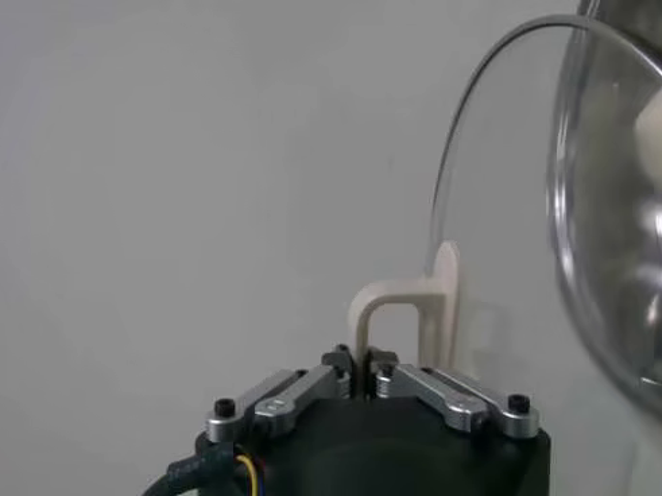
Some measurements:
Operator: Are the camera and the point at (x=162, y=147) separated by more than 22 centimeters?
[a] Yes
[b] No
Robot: [a]
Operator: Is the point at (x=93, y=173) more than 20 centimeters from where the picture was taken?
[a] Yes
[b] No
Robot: [a]
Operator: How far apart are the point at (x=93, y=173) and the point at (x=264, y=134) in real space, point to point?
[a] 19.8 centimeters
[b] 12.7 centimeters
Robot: [a]
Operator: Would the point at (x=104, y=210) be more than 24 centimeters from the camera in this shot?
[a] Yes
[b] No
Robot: [a]
